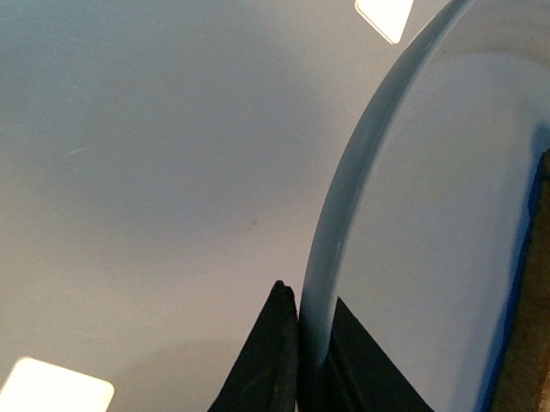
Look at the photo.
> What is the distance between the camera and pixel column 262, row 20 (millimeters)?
376 mm
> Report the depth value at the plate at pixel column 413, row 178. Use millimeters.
125 mm
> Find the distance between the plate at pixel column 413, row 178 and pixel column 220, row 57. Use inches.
10.2 in
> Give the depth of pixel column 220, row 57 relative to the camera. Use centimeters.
35.0 cm
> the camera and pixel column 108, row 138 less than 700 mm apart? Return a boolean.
true
